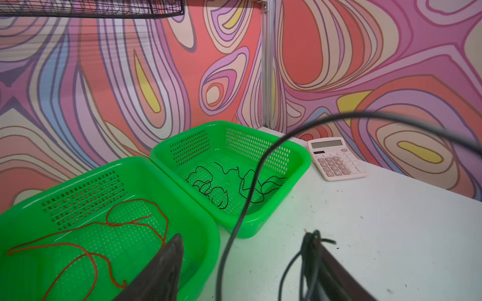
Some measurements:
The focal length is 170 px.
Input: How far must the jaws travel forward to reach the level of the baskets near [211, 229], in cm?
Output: Something like 11.0 centimetres.
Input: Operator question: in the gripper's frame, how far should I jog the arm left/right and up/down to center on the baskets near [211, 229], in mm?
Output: Aligning the claw with the baskets near [211, 229] in the gripper's frame takes 44 millimetres to the left and 123 millimetres down.
